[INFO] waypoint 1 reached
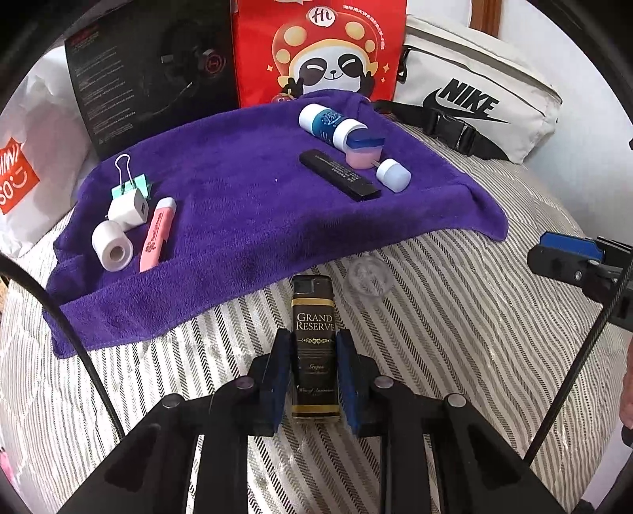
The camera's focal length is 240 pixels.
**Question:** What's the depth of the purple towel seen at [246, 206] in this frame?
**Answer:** Looks like 0.176m.

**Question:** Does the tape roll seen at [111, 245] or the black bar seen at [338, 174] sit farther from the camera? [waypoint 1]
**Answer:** That would be the black bar.

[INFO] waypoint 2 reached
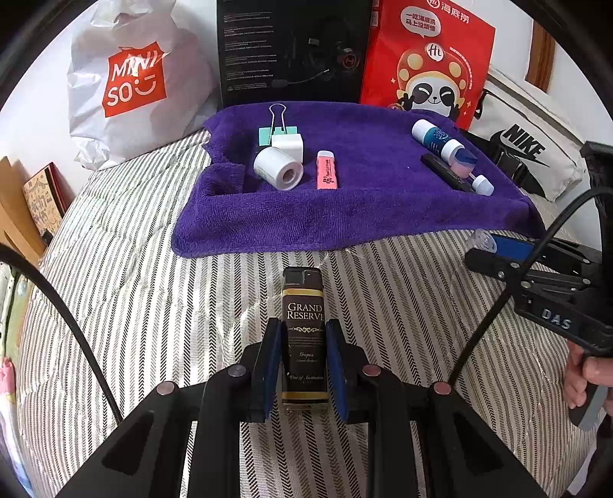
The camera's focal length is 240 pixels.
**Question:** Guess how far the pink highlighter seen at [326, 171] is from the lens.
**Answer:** 0.188m or so.

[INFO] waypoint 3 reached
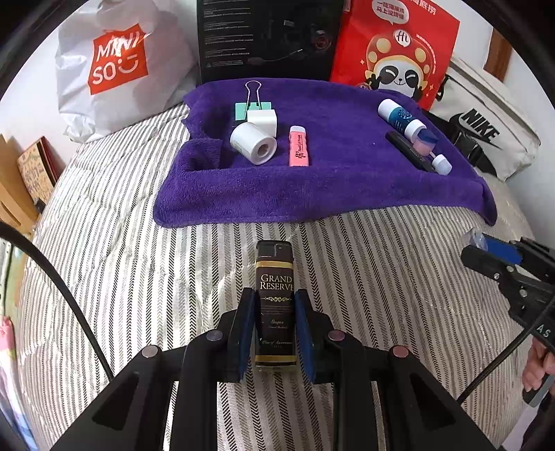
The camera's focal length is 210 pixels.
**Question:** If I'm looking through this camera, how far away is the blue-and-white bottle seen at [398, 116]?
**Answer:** Depth: 0.224m.

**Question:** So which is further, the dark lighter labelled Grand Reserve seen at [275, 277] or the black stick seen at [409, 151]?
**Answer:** The black stick lies farther out.

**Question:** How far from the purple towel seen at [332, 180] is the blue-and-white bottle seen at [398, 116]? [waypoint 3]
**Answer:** roughly 0.211m

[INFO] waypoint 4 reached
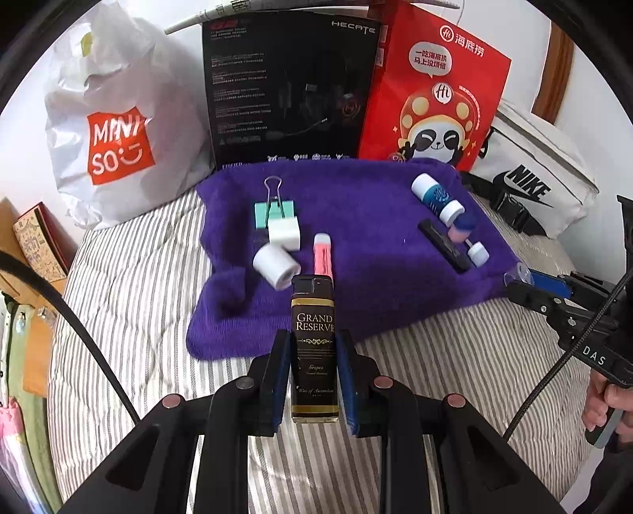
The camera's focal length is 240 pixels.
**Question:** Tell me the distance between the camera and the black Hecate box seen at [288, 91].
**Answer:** The depth is 0.234m.

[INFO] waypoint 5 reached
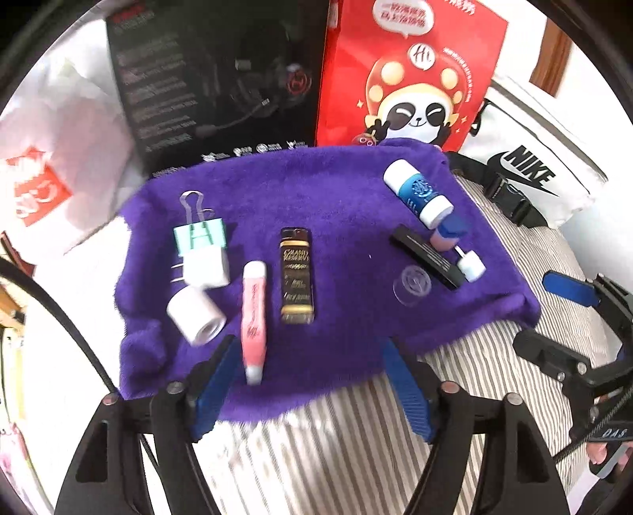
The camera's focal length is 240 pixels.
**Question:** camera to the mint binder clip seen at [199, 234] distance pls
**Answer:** Its depth is about 0.186m.

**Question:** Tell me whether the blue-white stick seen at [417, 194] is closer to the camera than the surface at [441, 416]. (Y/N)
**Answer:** N

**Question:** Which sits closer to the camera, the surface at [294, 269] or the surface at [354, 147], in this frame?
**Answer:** It's the surface at [294, 269].

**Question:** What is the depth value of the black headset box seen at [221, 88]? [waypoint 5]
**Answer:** Close to 0.172m.

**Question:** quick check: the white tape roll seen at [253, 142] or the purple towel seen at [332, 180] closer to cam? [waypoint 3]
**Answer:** The purple towel is nearer.

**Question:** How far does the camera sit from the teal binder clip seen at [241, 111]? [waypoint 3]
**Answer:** Somewhere near 0.208m.

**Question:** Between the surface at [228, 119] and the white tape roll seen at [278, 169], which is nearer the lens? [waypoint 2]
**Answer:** That's the white tape roll seen at [278, 169].

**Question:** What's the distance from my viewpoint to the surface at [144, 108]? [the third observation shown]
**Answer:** The camera is 0.218m from the surface at [144, 108].

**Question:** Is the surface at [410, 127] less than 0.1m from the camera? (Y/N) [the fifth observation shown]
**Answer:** N

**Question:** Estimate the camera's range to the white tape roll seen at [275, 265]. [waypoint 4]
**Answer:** 0.196m.

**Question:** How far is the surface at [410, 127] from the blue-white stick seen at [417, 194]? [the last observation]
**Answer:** About 0.109m apart.

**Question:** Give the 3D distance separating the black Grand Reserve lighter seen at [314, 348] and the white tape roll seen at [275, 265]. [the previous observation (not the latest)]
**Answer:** approx 0.096m

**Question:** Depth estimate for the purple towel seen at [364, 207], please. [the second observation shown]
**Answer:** 0.143m or so.

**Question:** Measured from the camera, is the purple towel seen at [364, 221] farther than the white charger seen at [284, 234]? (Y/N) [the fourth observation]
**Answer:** Y

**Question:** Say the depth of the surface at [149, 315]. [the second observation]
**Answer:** The surface at [149, 315] sits about 0.126m away.

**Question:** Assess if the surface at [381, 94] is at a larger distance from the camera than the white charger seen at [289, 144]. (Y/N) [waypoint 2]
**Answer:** Y

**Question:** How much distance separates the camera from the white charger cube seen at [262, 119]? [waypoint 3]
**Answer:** 0.179m, roughly.

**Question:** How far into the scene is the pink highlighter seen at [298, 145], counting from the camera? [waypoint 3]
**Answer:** Approximately 0.178m.

